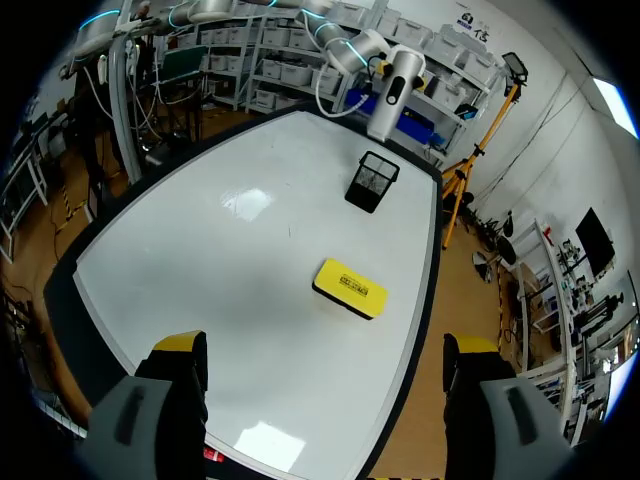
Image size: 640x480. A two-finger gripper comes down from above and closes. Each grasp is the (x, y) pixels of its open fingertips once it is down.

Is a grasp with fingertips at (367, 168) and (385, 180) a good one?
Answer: No

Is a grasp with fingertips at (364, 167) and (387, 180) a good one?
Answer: No

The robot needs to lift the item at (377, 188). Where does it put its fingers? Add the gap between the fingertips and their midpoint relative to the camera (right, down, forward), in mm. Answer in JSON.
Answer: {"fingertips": [[356, 165], [394, 185]], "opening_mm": 90, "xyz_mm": [104, -145, 413]}

